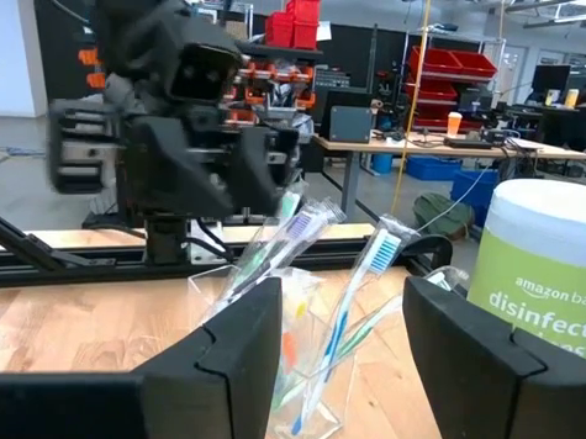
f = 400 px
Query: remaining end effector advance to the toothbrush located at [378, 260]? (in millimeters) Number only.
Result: 149
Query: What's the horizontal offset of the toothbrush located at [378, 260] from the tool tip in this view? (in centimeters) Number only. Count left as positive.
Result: -3.9
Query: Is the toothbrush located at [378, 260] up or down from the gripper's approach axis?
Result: down
